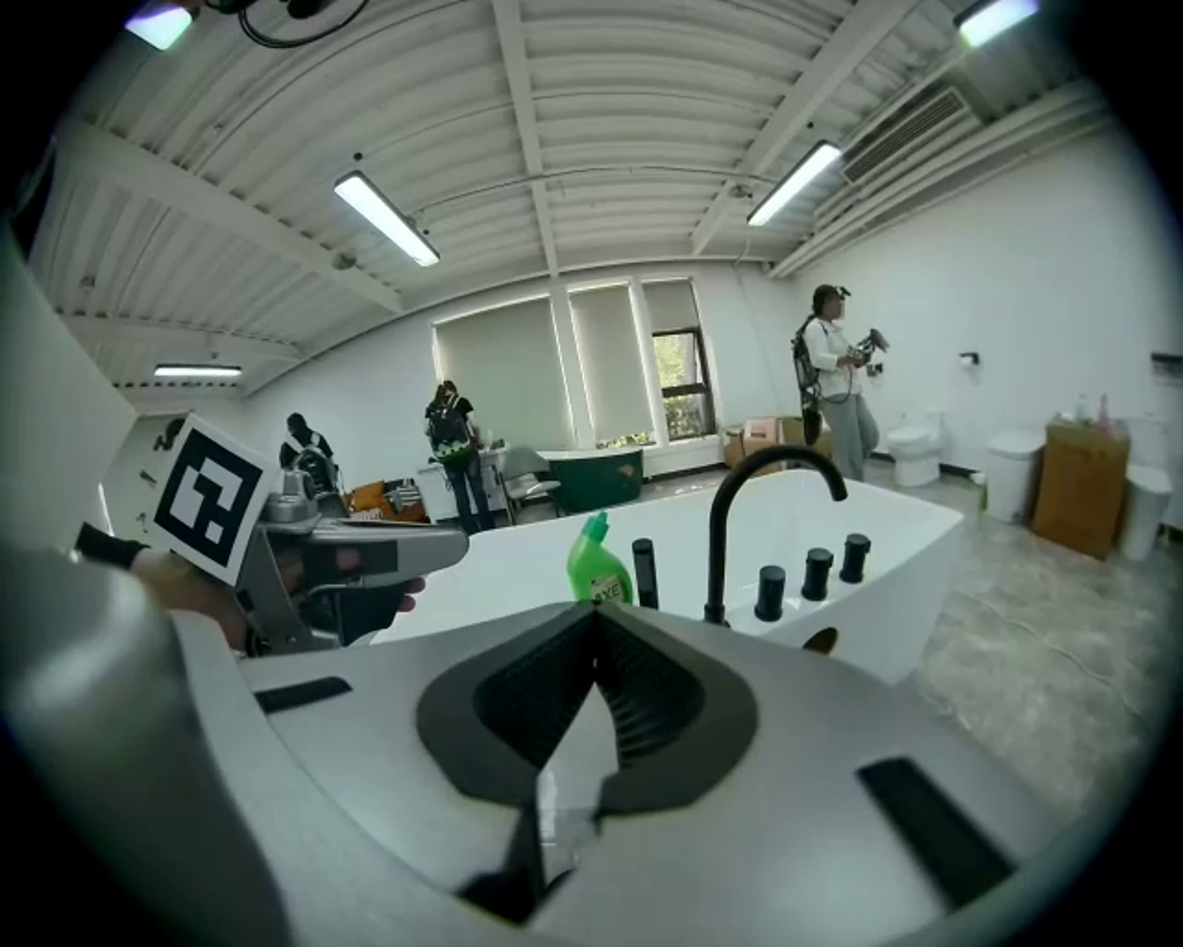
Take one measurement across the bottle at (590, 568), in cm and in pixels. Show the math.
Real span ≈ 6.5 cm
Opposite edges: (570, 577), (618, 557)
Apparent span = √((618 − 570)² + (577 − 557)²) = 52 px
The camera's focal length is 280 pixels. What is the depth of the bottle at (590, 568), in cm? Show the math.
Distance from the camera = focal length × real span / apparent span = 280 × 6.5 / 52 = 35.0 cm
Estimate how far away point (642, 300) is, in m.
3.057
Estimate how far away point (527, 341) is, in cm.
309.5
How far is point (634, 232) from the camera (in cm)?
246.3
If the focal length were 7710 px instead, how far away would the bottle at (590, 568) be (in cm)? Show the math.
Distance from the camera = focal length × real span / apparent span = 7710 × 6.5 / 52 = 963.8 cm
